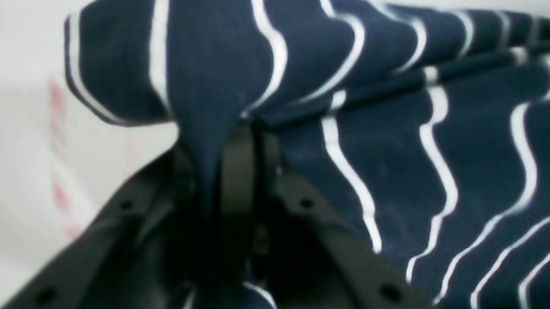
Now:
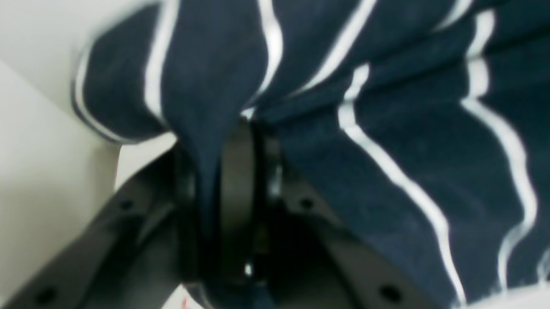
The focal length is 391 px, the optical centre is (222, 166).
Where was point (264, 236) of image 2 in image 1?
on the gripper
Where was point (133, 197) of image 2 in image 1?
on the gripper
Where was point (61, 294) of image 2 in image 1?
on the gripper
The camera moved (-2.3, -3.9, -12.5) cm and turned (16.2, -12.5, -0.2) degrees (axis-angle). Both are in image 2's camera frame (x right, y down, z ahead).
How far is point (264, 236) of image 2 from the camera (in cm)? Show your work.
Same point in image 1: it moves with the camera, so can't triangulate
Depth by eye ~ 9.9 cm
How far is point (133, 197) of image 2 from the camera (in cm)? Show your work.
Same point in image 1: it moves with the camera, so can't triangulate
Depth by eye ~ 9.3 cm
